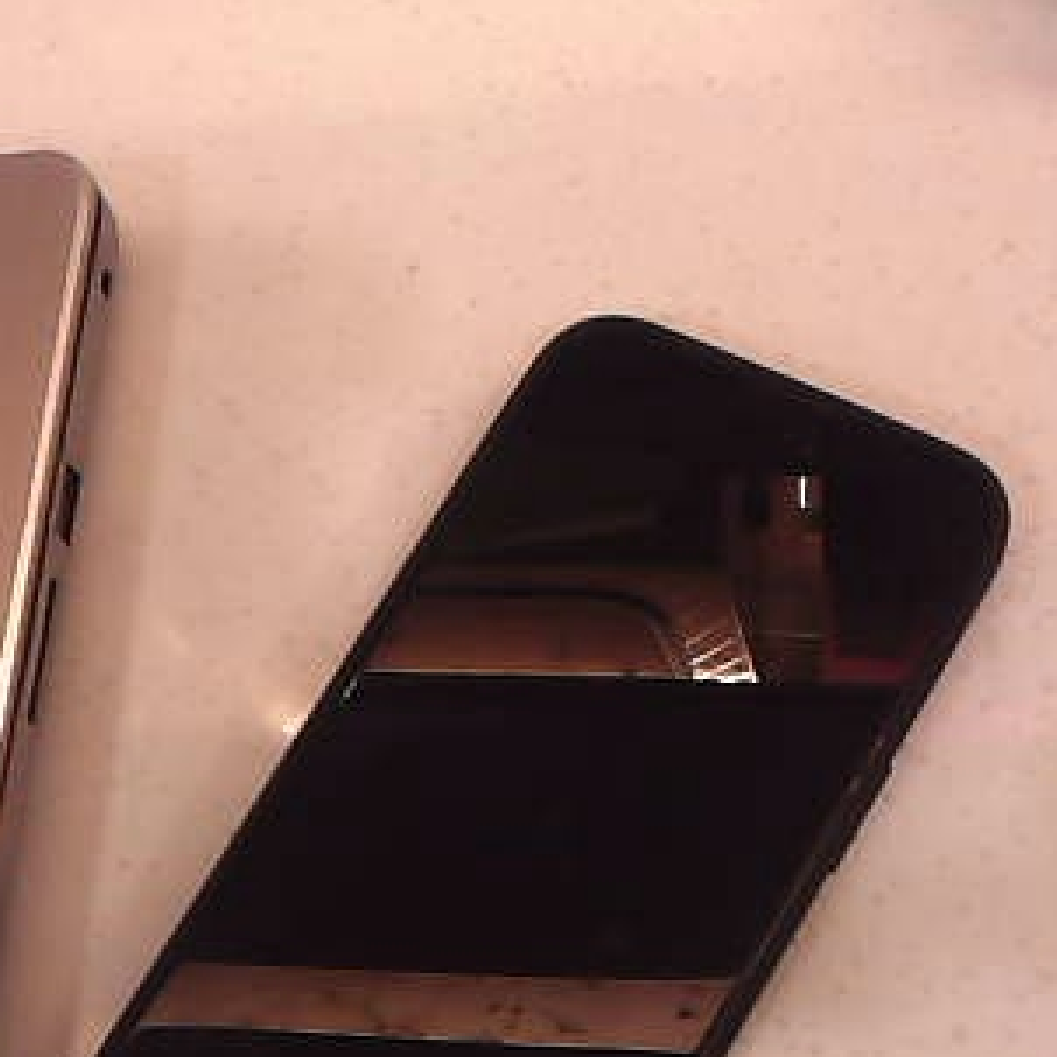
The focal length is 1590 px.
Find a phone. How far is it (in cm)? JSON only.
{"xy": [432, 1027], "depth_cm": 22.7}
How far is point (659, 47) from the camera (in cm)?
28.7
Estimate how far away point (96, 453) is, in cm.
28.5
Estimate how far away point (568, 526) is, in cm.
24.9
